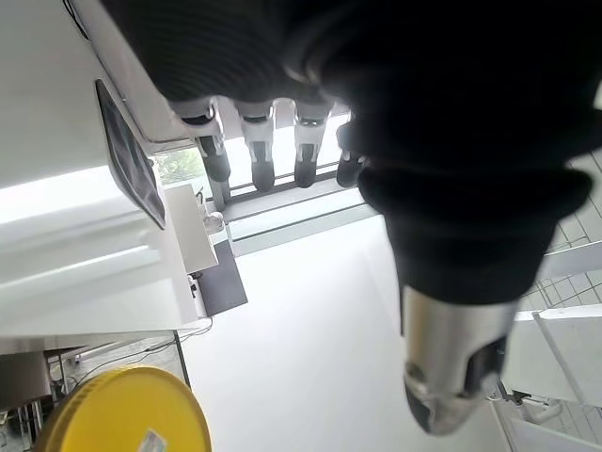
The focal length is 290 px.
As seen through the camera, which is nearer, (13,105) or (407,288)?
(407,288)

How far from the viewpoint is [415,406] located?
0.270 ft

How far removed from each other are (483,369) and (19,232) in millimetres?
288

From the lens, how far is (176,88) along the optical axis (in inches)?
3.22

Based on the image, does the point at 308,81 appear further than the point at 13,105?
No

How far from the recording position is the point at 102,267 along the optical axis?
1.076 ft

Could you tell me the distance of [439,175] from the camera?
52 mm

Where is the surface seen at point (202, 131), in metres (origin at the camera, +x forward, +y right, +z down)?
(0.127, -0.045, -0.047)

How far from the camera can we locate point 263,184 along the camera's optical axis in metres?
0.18

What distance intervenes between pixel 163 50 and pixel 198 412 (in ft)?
1.45

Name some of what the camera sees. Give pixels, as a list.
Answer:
- plate [127,414]

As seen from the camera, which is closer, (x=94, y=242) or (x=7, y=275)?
(x=7, y=275)

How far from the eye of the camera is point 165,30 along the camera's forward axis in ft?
0.21

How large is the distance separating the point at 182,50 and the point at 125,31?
13 millimetres

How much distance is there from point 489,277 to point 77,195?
1.301ft

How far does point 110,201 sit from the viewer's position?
42.0 centimetres

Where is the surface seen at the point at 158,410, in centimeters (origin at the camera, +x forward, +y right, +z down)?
(35.7, -18.1, 20.6)

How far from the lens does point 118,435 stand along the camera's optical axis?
11.95 inches
